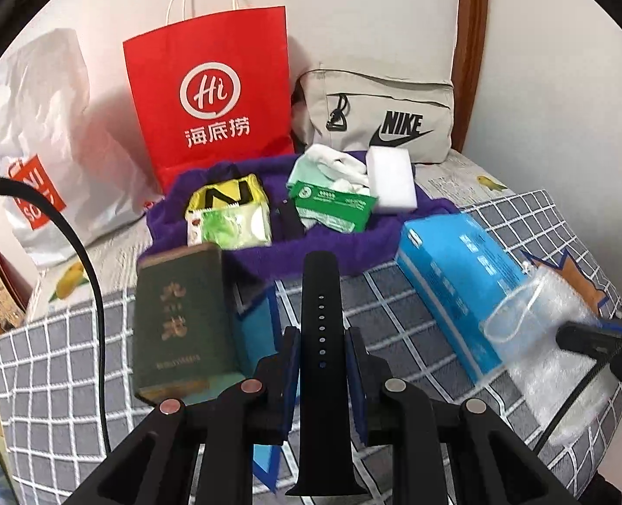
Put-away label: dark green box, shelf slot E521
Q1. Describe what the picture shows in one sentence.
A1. A black gripper is over a table covered with a checked cloth, where small packets, a dark green box, a blue package and a purple cloth lie in front of several bags.

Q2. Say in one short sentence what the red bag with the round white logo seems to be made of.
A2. It seems to be made of paper.

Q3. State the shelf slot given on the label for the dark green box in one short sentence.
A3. The shelf slot is E521.

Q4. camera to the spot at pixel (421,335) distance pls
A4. Approx. 21.5 cm.

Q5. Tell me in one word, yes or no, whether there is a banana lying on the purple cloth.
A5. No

